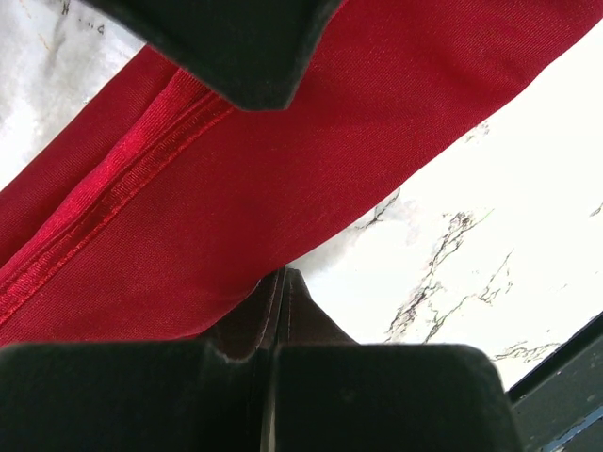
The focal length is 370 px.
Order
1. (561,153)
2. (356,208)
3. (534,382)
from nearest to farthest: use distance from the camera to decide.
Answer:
(356,208)
(561,153)
(534,382)

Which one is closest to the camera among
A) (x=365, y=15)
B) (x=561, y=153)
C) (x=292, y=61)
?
(x=292, y=61)

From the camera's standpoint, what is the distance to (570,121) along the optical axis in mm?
143

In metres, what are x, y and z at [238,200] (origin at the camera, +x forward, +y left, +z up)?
(0.113, 0.020, 0.009)

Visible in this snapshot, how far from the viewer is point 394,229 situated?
153mm

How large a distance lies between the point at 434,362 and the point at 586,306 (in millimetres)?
216

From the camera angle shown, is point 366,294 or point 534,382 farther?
point 534,382

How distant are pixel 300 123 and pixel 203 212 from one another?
3.9cm

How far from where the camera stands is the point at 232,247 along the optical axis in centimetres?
12.0

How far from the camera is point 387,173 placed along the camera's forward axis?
12.2cm

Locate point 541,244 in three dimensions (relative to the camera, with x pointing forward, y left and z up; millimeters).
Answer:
(170, -110, -6)

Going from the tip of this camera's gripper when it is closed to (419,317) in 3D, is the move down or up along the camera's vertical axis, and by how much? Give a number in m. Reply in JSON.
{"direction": "down", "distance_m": 0.023}

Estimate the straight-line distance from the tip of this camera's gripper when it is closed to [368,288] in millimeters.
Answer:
39

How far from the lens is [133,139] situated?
0.102 metres

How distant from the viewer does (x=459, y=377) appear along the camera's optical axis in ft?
0.102

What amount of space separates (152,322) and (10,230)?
5.2 centimetres

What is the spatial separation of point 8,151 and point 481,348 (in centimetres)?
22.4

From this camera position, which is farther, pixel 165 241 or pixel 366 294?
pixel 366 294

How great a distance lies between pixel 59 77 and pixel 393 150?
0.340ft

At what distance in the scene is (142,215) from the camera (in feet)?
0.352

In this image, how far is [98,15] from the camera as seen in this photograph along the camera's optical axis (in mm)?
104

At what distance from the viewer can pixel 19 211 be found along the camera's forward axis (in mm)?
112

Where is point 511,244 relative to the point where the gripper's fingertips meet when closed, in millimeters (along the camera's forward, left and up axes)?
(17, -101, 12)

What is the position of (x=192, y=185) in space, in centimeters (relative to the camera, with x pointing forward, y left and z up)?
(10.8, 3.3, 1.3)

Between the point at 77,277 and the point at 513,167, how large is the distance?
0.163 metres

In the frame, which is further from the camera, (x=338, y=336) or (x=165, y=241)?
(x=165, y=241)

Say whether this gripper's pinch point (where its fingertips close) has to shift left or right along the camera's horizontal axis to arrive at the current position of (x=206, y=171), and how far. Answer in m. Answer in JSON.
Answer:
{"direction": "left", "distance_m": 0.022}
